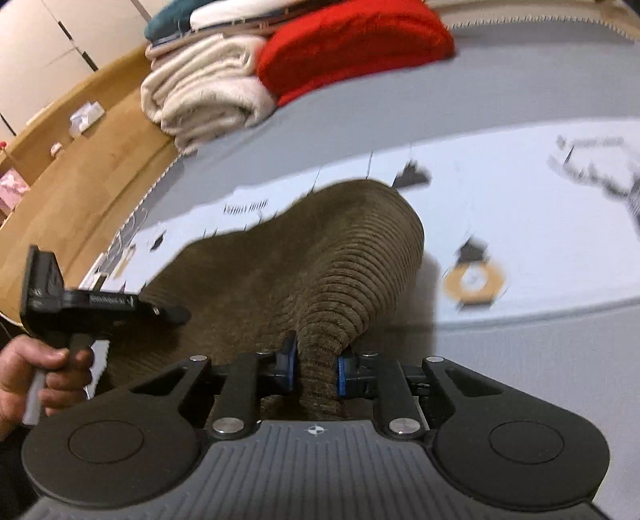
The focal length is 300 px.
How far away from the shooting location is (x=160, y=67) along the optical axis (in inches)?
36.07

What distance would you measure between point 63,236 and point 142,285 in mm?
593

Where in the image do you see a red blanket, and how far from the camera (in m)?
(352, 43), 0.691 m

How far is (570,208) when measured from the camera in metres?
0.276

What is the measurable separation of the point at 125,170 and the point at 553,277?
1412mm

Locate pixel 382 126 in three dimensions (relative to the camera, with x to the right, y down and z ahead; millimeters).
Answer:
(137, -300, 583)

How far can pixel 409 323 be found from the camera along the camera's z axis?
301 millimetres

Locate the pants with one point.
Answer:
[279, 260]

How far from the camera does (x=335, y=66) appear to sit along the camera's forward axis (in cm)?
78.6

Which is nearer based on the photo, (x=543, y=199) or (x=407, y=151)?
(x=543, y=199)

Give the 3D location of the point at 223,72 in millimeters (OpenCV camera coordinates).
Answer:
(-342, -710, 889)

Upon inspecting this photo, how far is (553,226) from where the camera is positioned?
27.8 cm

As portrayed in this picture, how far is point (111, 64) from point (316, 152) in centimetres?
119.5

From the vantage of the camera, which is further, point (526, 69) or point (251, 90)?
point (251, 90)

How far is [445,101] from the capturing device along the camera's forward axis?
0.540 m

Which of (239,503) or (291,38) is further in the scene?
(291,38)

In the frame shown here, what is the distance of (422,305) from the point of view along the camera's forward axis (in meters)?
0.306

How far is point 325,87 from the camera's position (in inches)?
35.26
